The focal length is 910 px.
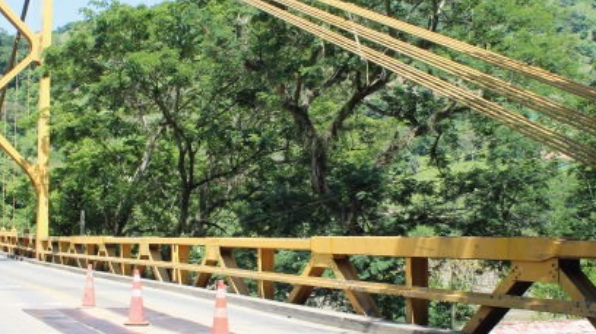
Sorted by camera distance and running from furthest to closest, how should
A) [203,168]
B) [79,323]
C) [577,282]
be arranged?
[203,168]
[79,323]
[577,282]

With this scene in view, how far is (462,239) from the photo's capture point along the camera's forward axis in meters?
9.04

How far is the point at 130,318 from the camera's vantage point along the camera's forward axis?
10.9 metres

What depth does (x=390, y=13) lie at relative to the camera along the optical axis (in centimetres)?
2389

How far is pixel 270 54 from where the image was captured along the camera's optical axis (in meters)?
24.9

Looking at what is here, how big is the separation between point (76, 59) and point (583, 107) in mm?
15639

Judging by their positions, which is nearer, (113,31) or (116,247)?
(113,31)

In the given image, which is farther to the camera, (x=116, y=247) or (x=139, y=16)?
(x=116, y=247)

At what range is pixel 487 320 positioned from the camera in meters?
9.50

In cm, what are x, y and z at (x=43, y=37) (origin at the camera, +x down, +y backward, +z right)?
(-479, -3328, -939)

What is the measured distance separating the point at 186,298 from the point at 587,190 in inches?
494

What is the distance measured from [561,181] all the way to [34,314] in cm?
1623

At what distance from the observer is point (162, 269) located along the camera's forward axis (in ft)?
66.6

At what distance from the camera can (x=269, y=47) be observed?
2475 centimetres

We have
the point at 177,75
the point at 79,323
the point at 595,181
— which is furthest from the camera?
the point at 177,75

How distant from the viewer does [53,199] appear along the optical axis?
126ft

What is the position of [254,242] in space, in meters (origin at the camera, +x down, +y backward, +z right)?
(1.10, -13.18, -0.62)

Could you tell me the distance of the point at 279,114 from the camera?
27919 millimetres

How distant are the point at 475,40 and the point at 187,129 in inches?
402

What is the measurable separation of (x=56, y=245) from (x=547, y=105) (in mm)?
25099

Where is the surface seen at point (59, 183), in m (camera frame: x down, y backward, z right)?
(0.63, -35.72, -9.41)

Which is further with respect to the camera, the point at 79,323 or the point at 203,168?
the point at 203,168

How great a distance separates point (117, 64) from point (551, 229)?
13.8 meters
